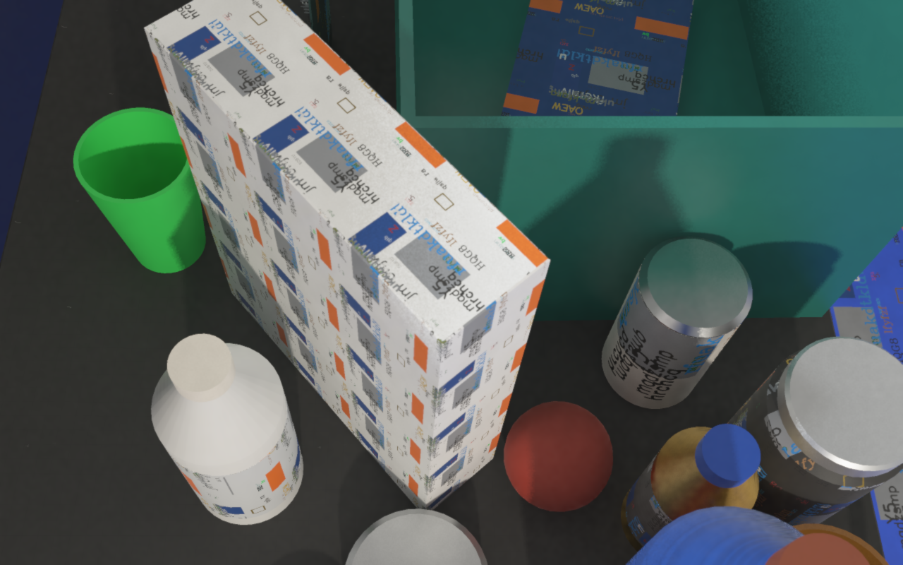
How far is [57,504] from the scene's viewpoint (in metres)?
0.59

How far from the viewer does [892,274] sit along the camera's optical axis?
1631 mm

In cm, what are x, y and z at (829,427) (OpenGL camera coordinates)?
(19.1, -7.3, -48.1)

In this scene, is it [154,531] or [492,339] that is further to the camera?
[154,531]

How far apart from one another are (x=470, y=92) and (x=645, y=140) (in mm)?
294

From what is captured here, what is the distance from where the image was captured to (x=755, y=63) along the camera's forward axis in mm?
777

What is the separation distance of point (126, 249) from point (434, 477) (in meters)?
0.29

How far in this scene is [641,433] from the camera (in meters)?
0.63

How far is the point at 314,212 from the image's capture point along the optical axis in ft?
1.30

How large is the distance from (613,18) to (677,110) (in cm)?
9.9

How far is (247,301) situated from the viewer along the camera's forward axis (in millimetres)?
636

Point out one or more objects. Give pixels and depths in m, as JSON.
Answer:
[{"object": "ball", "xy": [558, 456], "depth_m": 0.553}, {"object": "can", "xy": [675, 320], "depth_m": 0.535}]

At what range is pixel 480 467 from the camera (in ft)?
2.00

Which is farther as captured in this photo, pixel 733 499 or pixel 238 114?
pixel 733 499

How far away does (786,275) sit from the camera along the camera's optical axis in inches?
24.43

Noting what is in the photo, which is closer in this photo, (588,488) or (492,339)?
(492,339)

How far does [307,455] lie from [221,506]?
0.07 metres

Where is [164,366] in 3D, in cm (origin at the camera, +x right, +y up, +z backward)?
(-19.2, -5.6, -63.6)
